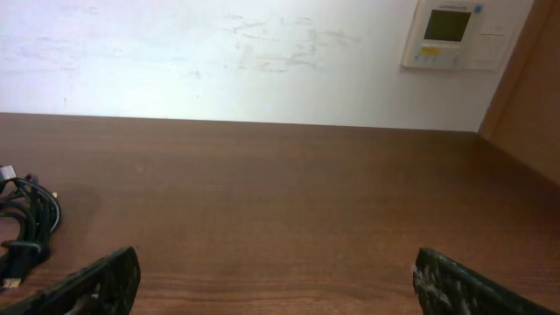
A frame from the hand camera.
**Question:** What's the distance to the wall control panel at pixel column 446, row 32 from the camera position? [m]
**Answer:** Approximately 0.554 meters

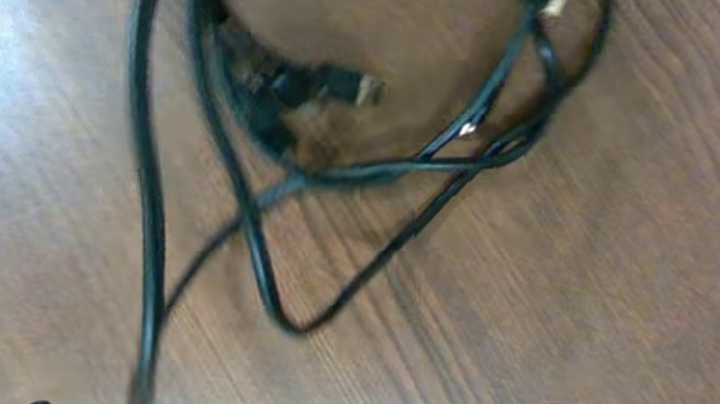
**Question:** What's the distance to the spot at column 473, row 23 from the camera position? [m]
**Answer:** Approximately 0.267 meters

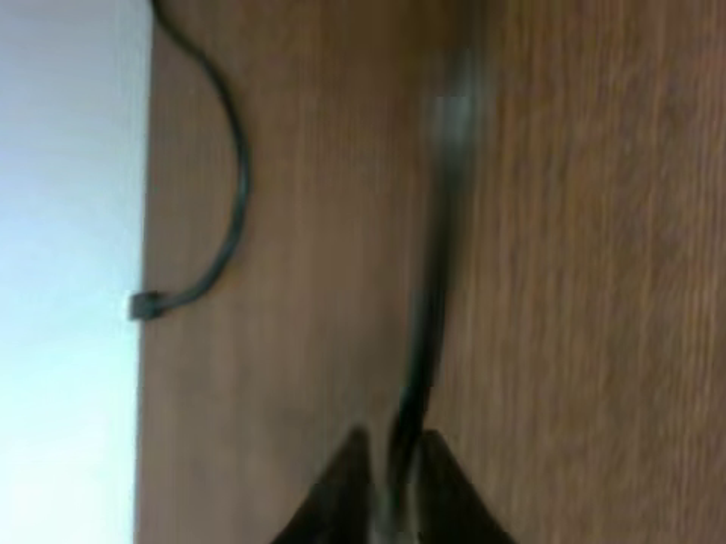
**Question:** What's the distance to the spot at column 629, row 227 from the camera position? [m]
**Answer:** Approximately 0.127 meters

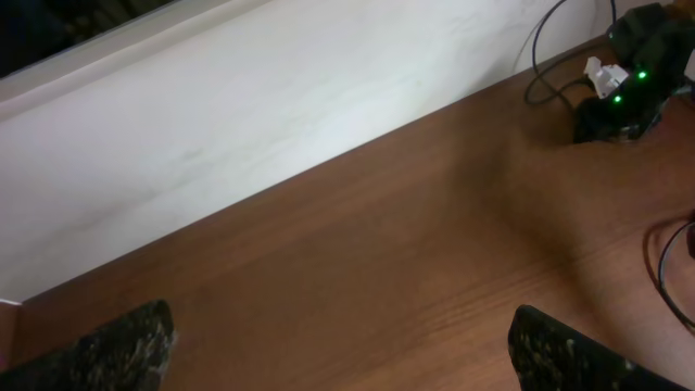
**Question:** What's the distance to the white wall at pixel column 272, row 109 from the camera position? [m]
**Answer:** Approximately 0.631 meters

